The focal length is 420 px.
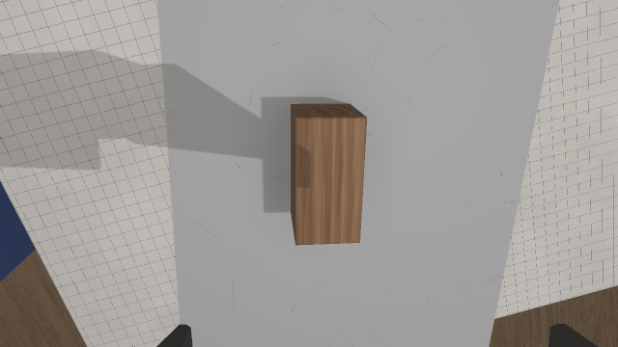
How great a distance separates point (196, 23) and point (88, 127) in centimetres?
9.0

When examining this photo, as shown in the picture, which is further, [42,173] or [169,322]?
[169,322]

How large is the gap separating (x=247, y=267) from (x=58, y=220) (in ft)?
0.406

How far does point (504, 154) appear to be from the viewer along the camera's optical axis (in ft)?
0.926

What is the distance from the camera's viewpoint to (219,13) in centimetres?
23.8

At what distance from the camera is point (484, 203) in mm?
292

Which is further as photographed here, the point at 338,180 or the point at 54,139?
the point at 54,139

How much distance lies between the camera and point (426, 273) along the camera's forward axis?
305 mm

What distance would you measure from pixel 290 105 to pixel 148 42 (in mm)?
88

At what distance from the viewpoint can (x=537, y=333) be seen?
125.5 centimetres

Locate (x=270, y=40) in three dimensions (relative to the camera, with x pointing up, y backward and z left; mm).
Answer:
(78, -245, 22)

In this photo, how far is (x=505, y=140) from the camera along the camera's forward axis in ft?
0.915

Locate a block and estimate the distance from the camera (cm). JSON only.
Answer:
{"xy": [326, 173], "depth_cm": 22.3}

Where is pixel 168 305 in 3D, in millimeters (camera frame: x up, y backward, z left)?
(-92, -294, 98)

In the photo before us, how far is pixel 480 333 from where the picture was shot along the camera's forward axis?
12.91 inches

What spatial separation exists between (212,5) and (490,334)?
1.015ft

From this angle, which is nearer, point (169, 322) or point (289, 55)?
point (289, 55)

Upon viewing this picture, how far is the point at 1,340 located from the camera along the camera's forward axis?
1.085 m
